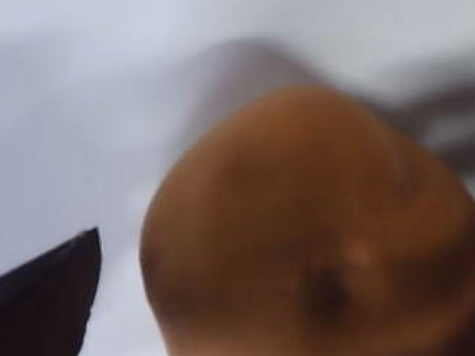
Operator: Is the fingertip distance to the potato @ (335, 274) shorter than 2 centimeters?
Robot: no
